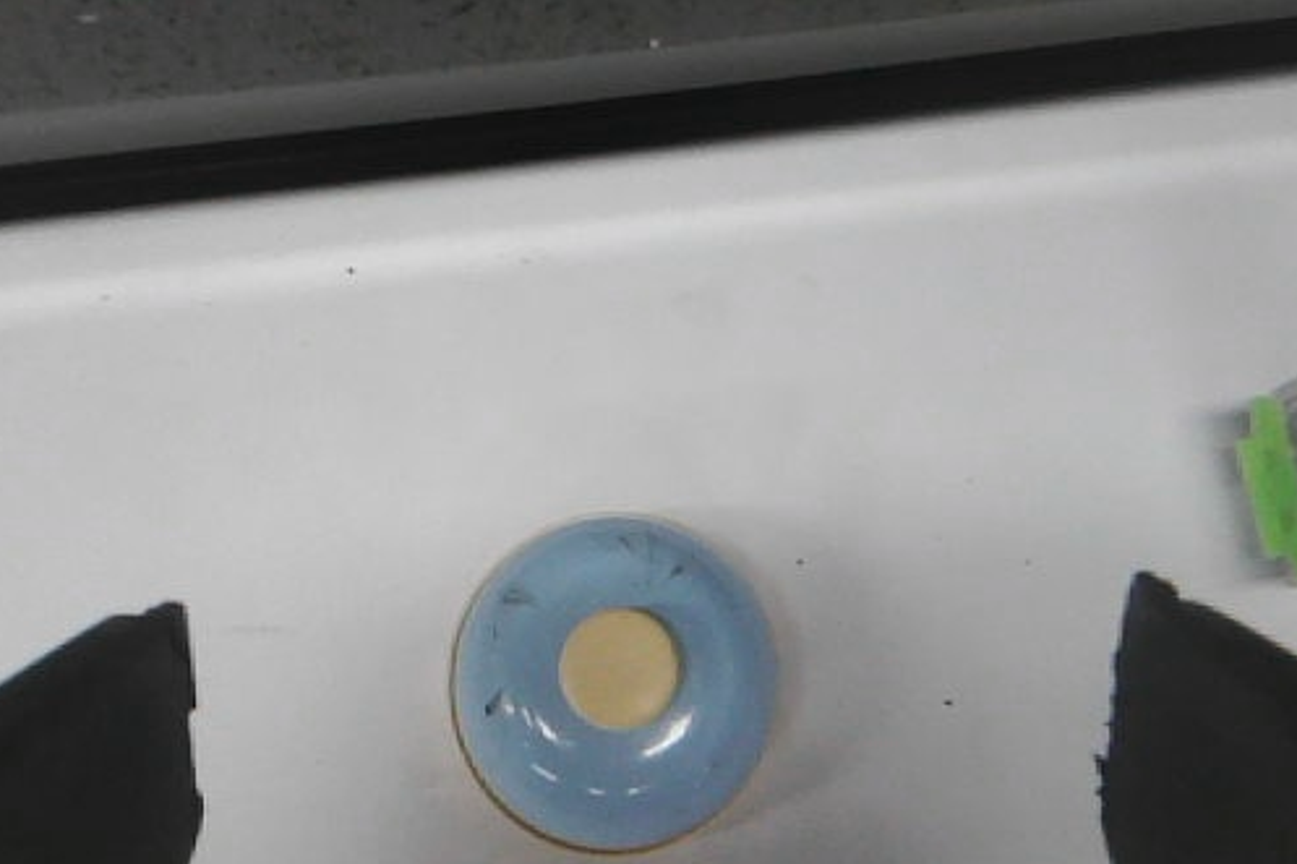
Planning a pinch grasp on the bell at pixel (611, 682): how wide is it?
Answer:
About 58 mm.
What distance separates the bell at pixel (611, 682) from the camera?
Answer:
About 215 mm.
